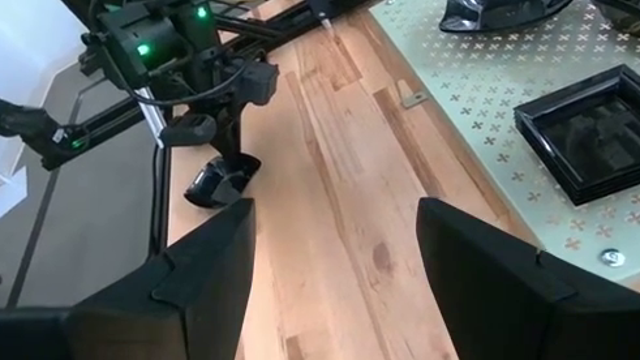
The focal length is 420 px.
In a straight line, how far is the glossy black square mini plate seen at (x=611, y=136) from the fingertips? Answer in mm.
approx 182mm
